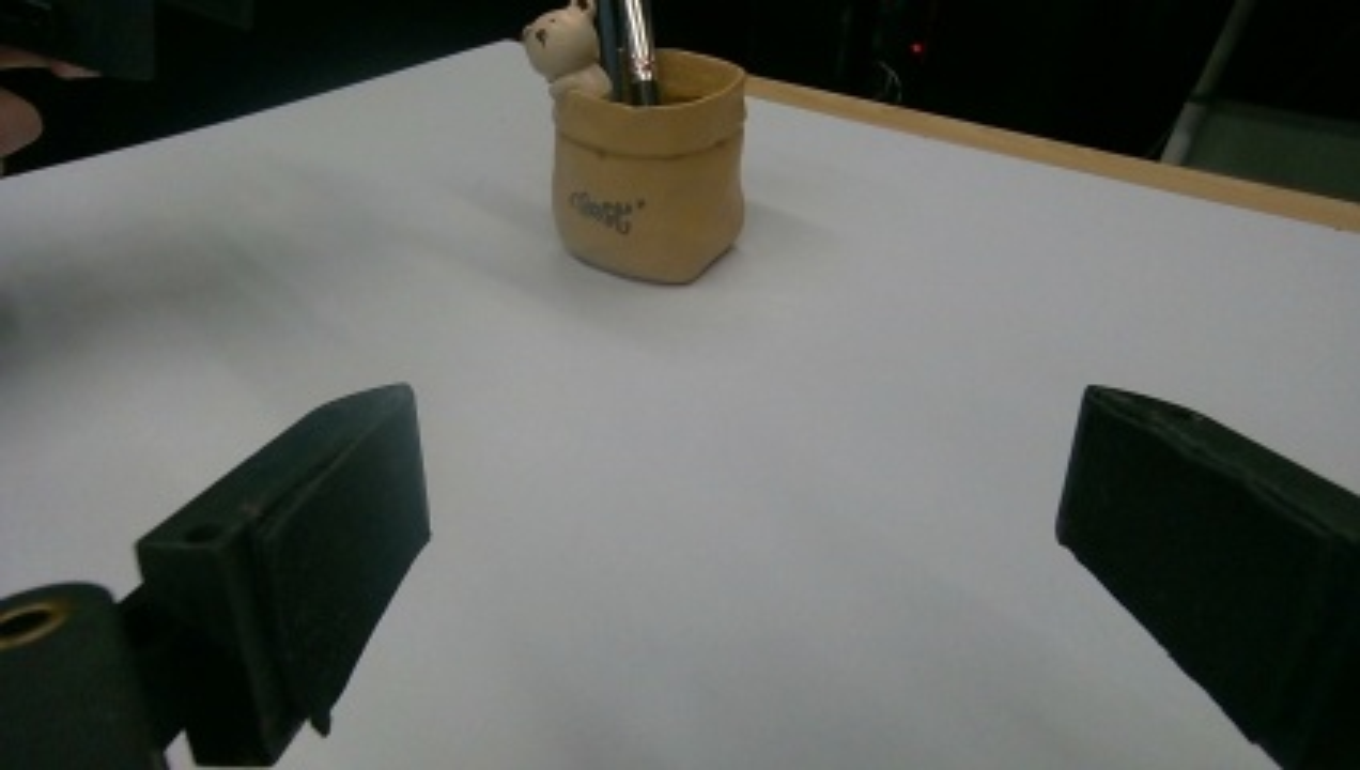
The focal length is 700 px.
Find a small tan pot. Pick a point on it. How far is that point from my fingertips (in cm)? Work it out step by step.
Where the fingertips would meet: at (733, 425), depth ~ 11.2 cm
Small tan pot: at (649, 206), depth ~ 27.5 cm
Ahead = object depth - fingertip depth = 27.5 - 11.2 = 16.3 cm
Right of the fingertips ~ -2.0 cm
Down from the fingertips ~ -7.7 cm
Total distance = sqrt(ahead**2 + right**2 + down**2) = sqrt(16.3**2 + (-2.0)**2 + (-7.7)**2) = 18.1 cm
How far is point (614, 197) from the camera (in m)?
0.278
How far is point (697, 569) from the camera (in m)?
0.190
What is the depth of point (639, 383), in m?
0.251
